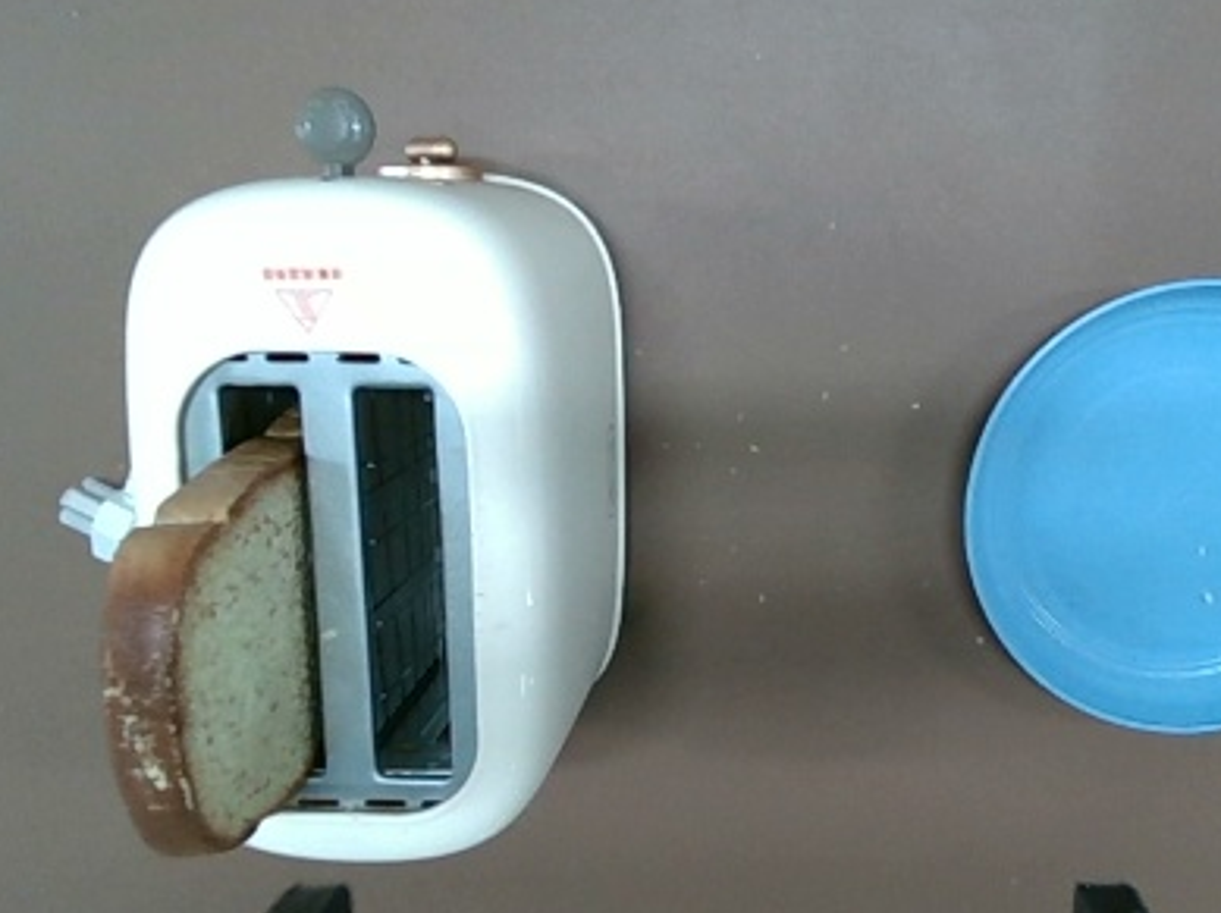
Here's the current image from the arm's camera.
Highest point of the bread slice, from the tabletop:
24 cm
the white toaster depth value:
36 cm
